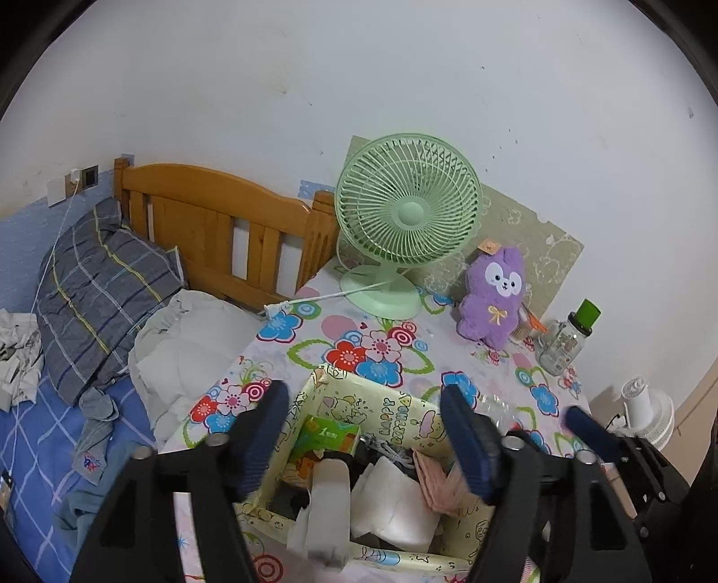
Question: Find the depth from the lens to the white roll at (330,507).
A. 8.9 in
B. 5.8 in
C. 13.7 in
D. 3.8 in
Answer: B

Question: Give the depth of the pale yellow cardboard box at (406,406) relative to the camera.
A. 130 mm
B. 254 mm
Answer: B

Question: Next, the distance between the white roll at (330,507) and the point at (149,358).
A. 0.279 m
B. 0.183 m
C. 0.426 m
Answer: C

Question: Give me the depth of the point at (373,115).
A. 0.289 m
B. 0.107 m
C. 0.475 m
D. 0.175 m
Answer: C

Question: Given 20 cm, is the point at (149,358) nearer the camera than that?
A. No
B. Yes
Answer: A

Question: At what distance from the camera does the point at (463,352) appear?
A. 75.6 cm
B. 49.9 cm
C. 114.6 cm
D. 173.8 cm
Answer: B

